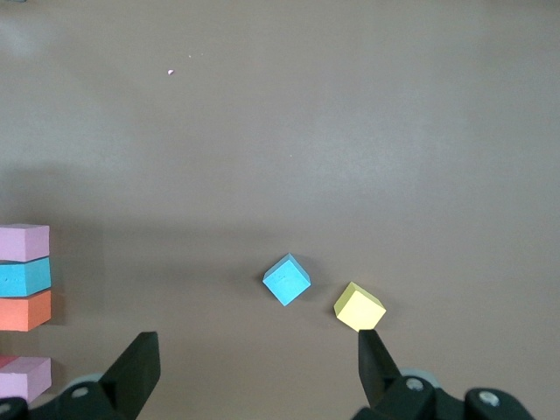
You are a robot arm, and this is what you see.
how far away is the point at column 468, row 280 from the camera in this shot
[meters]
Approximately 0.627 meters.

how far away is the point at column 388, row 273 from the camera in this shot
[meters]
Approximately 0.633 meters.

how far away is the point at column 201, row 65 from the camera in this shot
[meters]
Approximately 0.621 meters.

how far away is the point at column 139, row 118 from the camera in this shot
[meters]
Approximately 0.633 meters.

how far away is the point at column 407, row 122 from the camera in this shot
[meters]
Approximately 0.612 meters.

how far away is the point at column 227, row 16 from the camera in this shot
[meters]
Approximately 0.612 meters.

